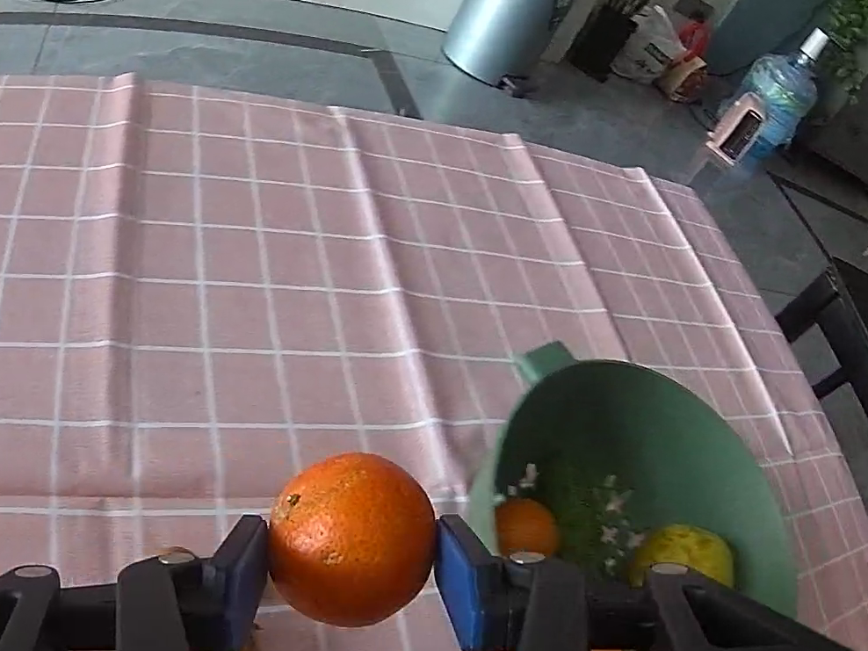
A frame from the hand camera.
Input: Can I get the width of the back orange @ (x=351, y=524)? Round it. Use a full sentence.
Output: The true width of the back orange @ (x=351, y=524) is 4 cm.
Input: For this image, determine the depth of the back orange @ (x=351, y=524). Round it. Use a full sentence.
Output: The camera sees the back orange @ (x=351, y=524) at a depth of 13 cm.
